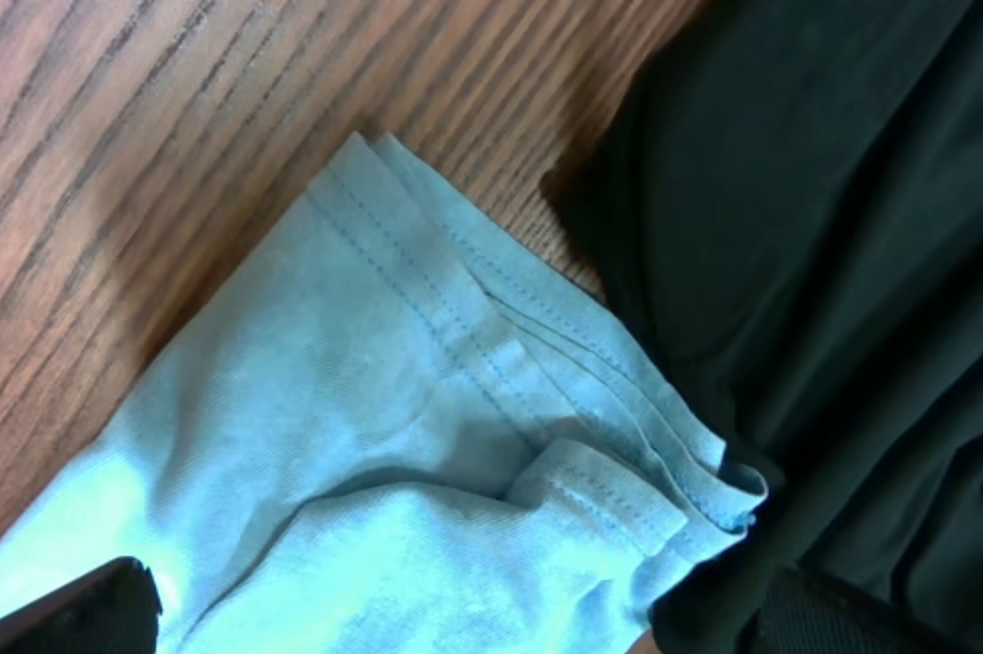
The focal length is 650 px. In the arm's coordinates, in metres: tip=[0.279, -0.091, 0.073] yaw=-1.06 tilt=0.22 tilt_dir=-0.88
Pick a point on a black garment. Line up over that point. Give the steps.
Black garment: pixel (827, 187)
Spot straight below the gripper: (395, 387)
Gap right in the image ≈ 0.097 m
Gap up in the image ≈ 0.049 m
Image right, in the arm's axes = (cos(yaw), sin(yaw)) = (cos(-1.06), sin(-1.06)) = (0.489, -0.872)
Image up, in the arm's axes = (-sin(yaw), cos(yaw)) = (0.872, 0.489)
Move = gap right × image right + gap up × image up = 0.097 × (0.489, -0.872) + 0.049 × (0.872, 0.489) = (0.090, -0.061) m
Goal = tip + move = (0.279, -0.091) + (0.090, -0.061) = (0.369, -0.152) m
Length of the move = √(0.090² + (-0.061)²) = 0.109 m
Lined up to begin with (within 0.02 m)? 0.109 ≥ 0.02, so no
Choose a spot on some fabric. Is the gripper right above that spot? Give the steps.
Fabric: pixel (399, 471)
Spot straight below the gripper: (395, 387)
Gap right in the image ≈ -0.001 m
Gap up in the image ≈ -0.024 m
Image right, in the arm's axes = (cos(yaw), sin(yaw)) = (cos(-1.06), sin(-1.06)) = (0.489, -0.872)
Image up, in the arm's axes = (-sin(yaw), cos(yaw)) = (0.872, 0.489)
Move = gap right × image right + gap up × image up = -0.001 × (0.489, -0.872) + (-0.024) × (0.872, 0.489) = (-0.021, -0.011) m
Goal = tip + move = (0.279, -0.091) + (-0.021, -0.011) = (0.258, -0.102) m
Length of the move = √((-0.021)² + (-0.011)²) = 0.024 m
Lined up (within 0.02 m)? 0.024 ≥ 0.02, so no
